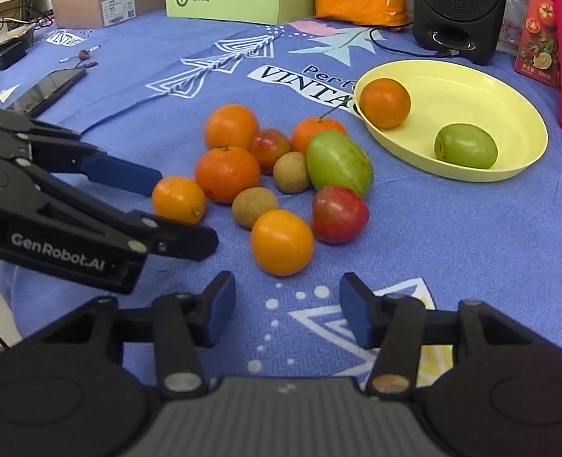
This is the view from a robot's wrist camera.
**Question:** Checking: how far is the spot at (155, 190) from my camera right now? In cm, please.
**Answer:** about 20.1 cm

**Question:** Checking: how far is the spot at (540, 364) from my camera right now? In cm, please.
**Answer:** about 5.4 cm

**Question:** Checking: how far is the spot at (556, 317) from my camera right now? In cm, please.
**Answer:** about 14.6 cm

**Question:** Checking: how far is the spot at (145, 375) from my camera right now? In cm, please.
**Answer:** about 12.5 cm

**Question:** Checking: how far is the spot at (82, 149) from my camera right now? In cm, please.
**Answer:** about 18.6 cm

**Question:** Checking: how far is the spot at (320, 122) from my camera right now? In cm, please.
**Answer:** about 23.5 cm

